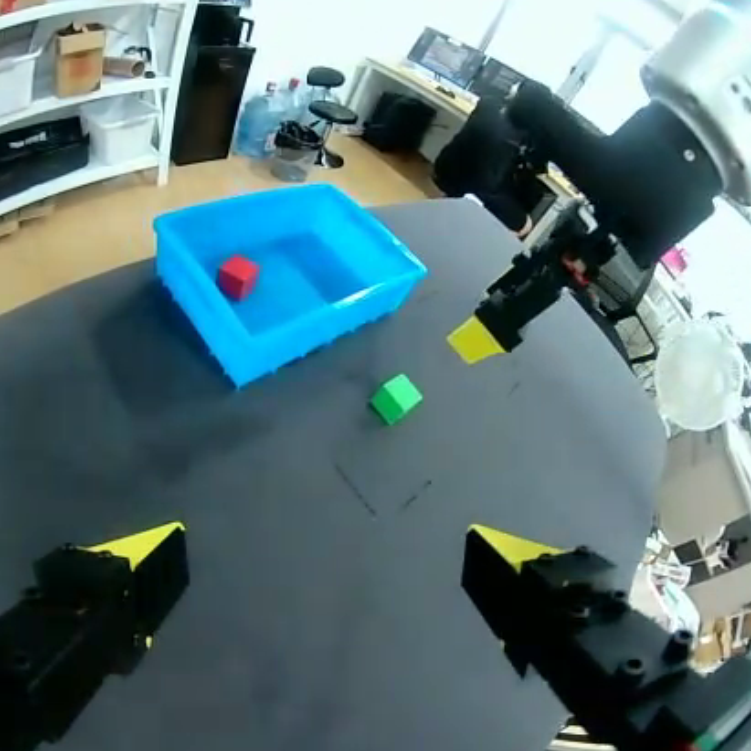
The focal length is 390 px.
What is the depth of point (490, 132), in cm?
139.5
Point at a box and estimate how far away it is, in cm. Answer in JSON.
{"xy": [289, 282], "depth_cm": 39.9}
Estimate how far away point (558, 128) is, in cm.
12.3
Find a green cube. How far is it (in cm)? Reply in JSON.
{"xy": [395, 399], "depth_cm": 33.1}
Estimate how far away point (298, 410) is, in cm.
32.7
